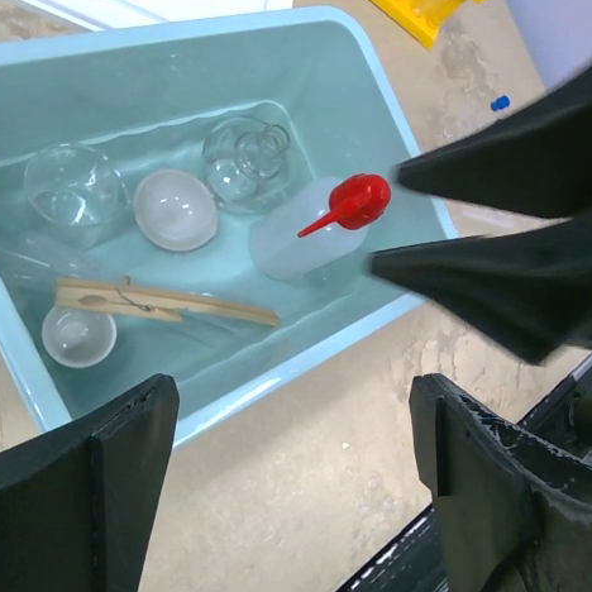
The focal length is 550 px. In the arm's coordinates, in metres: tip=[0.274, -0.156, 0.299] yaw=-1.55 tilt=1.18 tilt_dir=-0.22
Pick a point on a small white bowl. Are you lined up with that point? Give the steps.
Small white bowl: at (173, 206)
Spot straight below the gripper: (115, 427)
Offset right in the picture ~ 0.020 m
Offset up in the picture ~ 0.166 m
Picture right, in the arm's axes = (cos(yaw), sin(yaw)) = (cos(-1.55), sin(-1.55)) = (0.021, -1.000)
Picture up, in the arm's axes = (-sin(yaw), cos(yaw)) = (1.000, 0.021)
Move = offset right * picture right + offset up * picture up = 0.020 * (0.021, -1.000) + 0.166 * (1.000, 0.021) = (0.166, -0.017) m
Goal = tip + move = (0.274, -0.156) + (0.166, -0.017) = (0.440, -0.173) m
Distance to move = sqrt(0.166**2 + (-0.017)**2) = 0.167 m
Lined up (within 0.02 m)? 0.167 >= 0.02, so no
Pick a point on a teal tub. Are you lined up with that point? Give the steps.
Teal tub: at (118, 90)
Spot straight below the gripper: (115, 427)
Offset right in the picture ~ -0.038 m
Offset up in the picture ~ 0.198 m
Picture right, in the arm's axes = (cos(yaw), sin(yaw)) = (cos(-1.55), sin(-1.55)) = (0.021, -1.000)
Picture up, in the arm's axes = (-sin(yaw), cos(yaw)) = (1.000, 0.021)
Move = offset right * picture right + offset up * picture up = -0.038 * (0.021, -1.000) + 0.198 * (1.000, 0.021) = (0.197, 0.042) m
Goal = tip + move = (0.274, -0.156) + (0.197, 0.042) = (0.471, -0.114) m
Distance to move = sqrt(0.197**2 + 0.042**2) = 0.201 m
Lined up (within 0.02 m)? 0.201 >= 0.02, so no
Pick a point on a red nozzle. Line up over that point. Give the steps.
Red nozzle: at (359, 197)
Spot straight below the gripper: (115, 427)
Offset right in the picture ~ 0.111 m
Offset up in the picture ~ 0.143 m
Picture right, in the arm's axes = (cos(yaw), sin(yaw)) = (cos(-1.55), sin(-1.55)) = (0.021, -1.000)
Picture up, in the arm's axes = (-sin(yaw), cos(yaw)) = (1.000, 0.021)
Move = offset right * picture right + offset up * picture up = 0.111 * (0.021, -1.000) + 0.143 * (1.000, 0.021) = (0.145, -0.108) m
Goal = tip + move = (0.274, -0.156) + (0.145, -0.108) = (0.419, -0.264) m
Distance to move = sqrt(0.145**2 + (-0.108)**2) = 0.181 m
Lined up before the move (within 0.02 m)? 0.181 >= 0.02, so no
